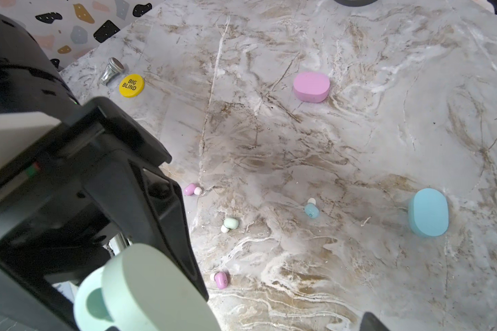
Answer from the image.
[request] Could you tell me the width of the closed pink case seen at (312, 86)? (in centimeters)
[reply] Probably around 6 centimeters.
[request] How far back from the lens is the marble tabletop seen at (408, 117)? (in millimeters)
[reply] Around 358 millimeters.
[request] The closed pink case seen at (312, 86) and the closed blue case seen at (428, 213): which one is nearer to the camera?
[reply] The closed blue case is nearer the lens.
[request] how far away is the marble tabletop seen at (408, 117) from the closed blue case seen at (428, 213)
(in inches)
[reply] They're about 6 inches apart.
